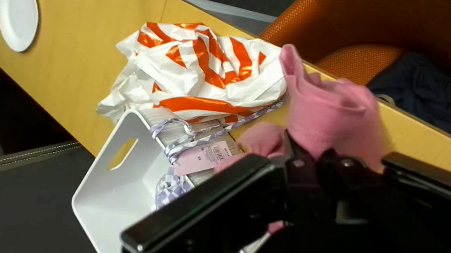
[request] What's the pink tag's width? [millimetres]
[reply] 34 mm.
